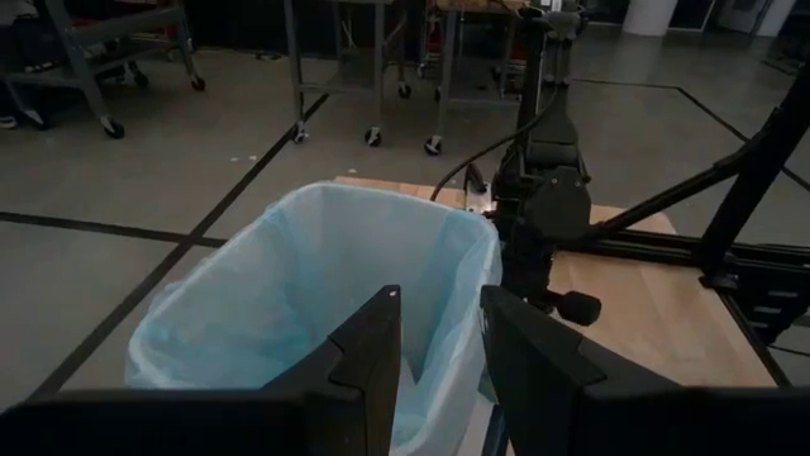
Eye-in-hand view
**In this wrist-cam shot, is the blue liner located at <317, 279> on the left or the right side of the fingers?**
left

**The blue liner located at <317, 279>: how far in front of the fingers, along the direction the hand points?**
approximately 24 centimetres

